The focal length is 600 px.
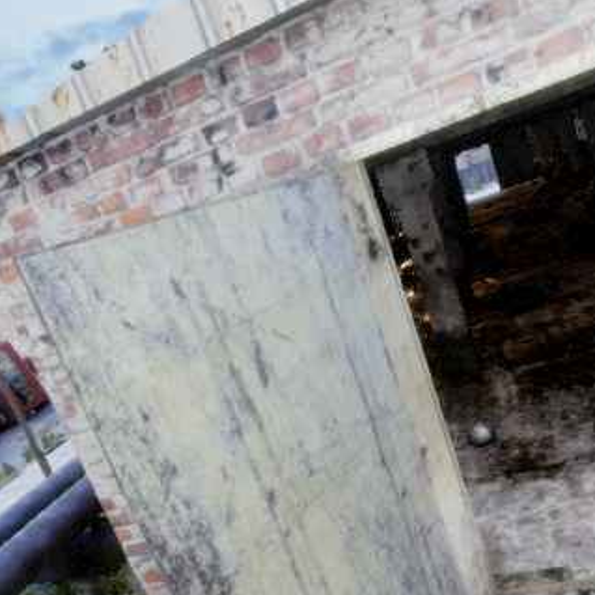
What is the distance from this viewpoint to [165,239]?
2.87 metres

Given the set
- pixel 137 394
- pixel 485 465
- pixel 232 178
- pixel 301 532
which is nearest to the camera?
pixel 137 394

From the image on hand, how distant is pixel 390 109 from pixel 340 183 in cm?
69

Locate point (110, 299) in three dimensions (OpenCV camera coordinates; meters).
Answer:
(-0.80, 0.02, 2.56)

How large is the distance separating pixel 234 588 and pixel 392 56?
3.55m

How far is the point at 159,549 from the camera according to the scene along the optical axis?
2.46 metres

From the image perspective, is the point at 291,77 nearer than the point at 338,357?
No

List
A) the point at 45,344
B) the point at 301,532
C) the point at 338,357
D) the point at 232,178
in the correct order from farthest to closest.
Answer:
the point at 45,344 > the point at 232,178 > the point at 338,357 > the point at 301,532

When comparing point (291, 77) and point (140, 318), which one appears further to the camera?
point (291, 77)

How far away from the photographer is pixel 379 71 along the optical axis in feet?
14.3

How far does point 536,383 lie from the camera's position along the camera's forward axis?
928 centimetres

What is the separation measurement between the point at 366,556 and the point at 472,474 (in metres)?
4.04

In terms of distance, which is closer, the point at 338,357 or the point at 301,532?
the point at 301,532

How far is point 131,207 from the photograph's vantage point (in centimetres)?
505

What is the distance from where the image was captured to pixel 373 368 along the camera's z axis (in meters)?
4.06

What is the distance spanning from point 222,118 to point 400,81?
52.3 inches

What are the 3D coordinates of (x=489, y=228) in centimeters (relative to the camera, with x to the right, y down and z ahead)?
(923, -315, 2943)

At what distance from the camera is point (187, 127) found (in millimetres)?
4792

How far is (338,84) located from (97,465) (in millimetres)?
4091

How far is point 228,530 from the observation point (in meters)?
2.77

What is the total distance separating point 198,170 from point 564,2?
8.91 feet

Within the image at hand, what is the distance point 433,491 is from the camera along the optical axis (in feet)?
14.4

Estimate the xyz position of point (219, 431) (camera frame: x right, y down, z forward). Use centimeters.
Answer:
(-39, 67, 287)
